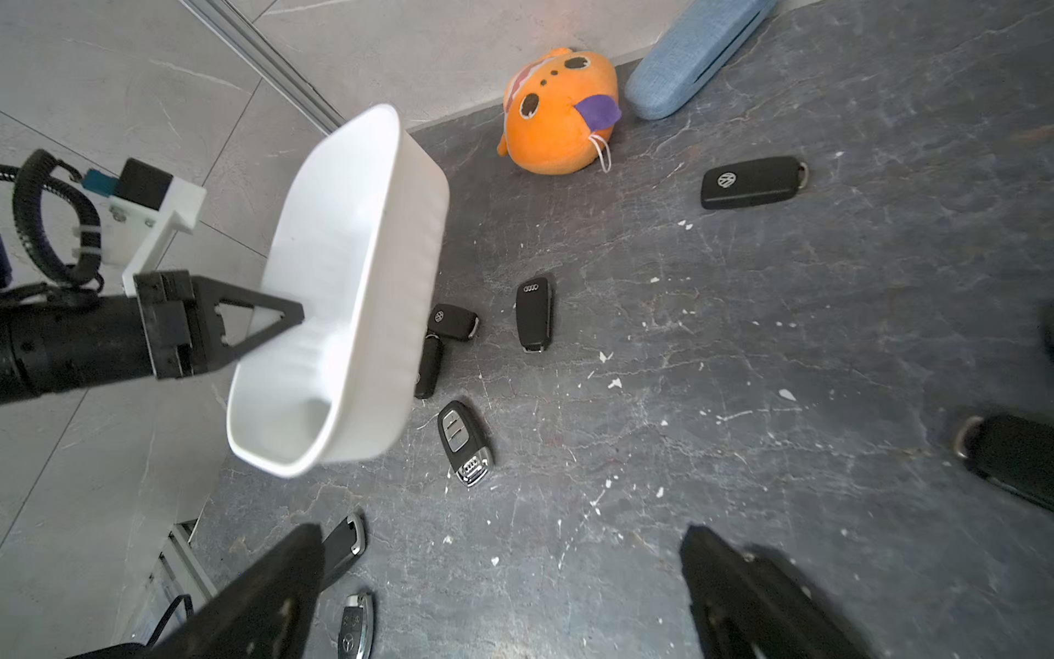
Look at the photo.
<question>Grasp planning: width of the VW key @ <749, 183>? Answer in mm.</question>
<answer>~35 millimetres</answer>
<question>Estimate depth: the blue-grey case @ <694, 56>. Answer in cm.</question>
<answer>~33.6 centimetres</answer>
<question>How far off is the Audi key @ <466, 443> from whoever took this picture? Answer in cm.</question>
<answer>~34.0 centimetres</answer>
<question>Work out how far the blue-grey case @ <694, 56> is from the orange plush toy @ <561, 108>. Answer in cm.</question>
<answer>~13.1 centimetres</answer>
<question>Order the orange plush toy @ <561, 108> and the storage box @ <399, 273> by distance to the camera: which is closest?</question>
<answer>The storage box</answer>
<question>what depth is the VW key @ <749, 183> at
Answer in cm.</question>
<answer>~28.8 centimetres</answer>
